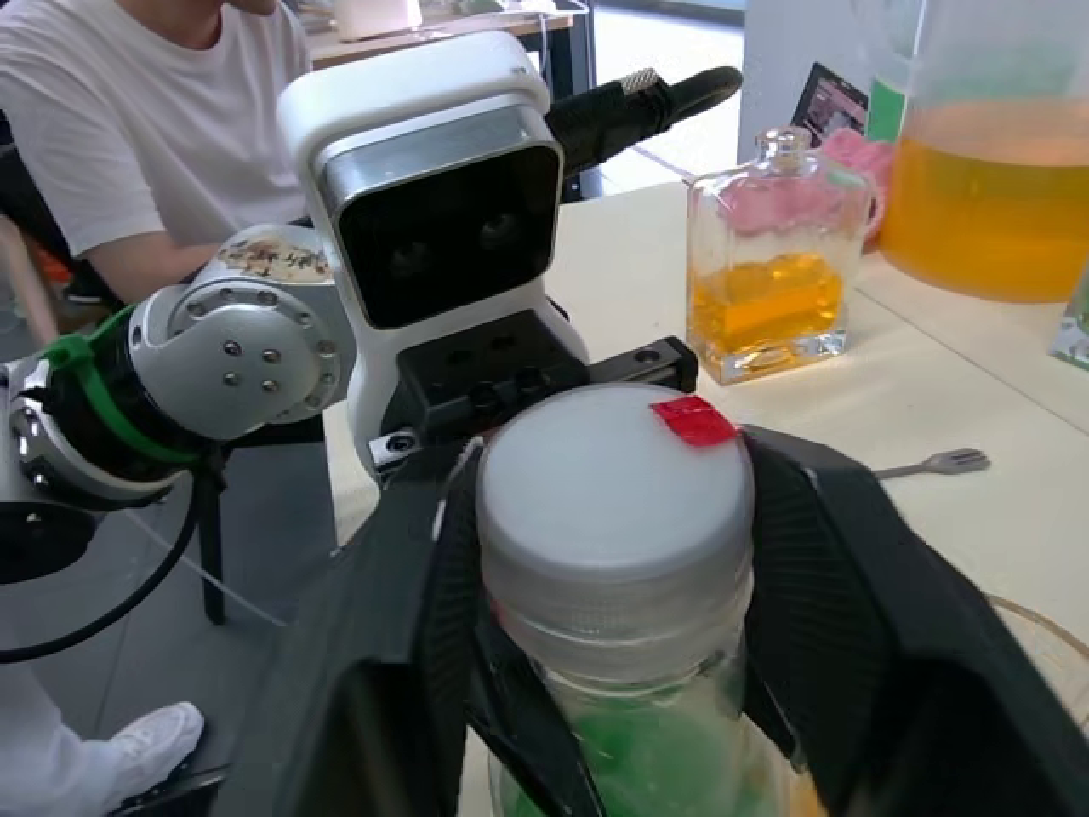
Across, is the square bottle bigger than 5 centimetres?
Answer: yes
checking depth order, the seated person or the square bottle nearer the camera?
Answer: the square bottle
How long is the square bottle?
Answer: about 14.4 centimetres
